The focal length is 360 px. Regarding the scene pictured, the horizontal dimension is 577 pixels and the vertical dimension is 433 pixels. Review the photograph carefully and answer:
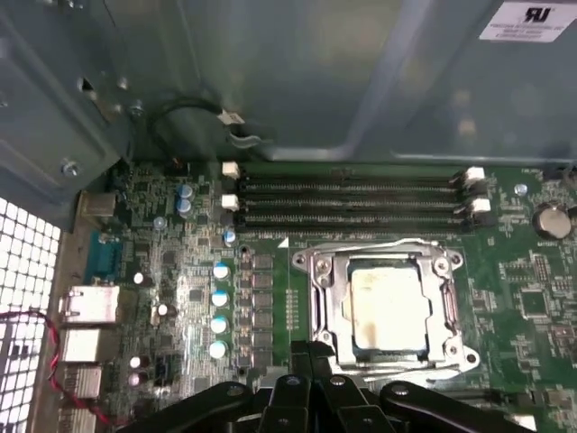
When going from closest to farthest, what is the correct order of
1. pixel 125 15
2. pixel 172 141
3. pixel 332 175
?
pixel 125 15 → pixel 172 141 → pixel 332 175

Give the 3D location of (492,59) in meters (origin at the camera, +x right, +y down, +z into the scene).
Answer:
(0.085, -0.067, 0.146)

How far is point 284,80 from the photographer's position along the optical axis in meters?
0.162

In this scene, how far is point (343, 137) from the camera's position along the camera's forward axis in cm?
20.9

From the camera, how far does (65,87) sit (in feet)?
0.406

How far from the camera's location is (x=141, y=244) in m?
0.206

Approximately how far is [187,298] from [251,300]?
0.035 metres

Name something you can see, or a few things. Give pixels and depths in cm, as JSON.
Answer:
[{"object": "cpu cover", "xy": [325, 299], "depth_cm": 19.9}, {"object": "green motherboard", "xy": [270, 299], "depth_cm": 19.5}]

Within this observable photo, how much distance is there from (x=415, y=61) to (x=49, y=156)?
150mm

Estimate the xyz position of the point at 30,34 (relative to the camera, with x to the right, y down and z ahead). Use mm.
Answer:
(-76, -55, 105)

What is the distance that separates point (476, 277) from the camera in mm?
213

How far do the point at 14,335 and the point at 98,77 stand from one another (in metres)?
0.107

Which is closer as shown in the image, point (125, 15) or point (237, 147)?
point (125, 15)

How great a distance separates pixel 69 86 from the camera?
0.413 feet

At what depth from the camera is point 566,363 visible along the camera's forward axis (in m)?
0.202

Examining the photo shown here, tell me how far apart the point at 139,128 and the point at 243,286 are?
0.101 m

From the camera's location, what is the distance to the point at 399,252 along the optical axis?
210 millimetres

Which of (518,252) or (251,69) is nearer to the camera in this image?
(251,69)
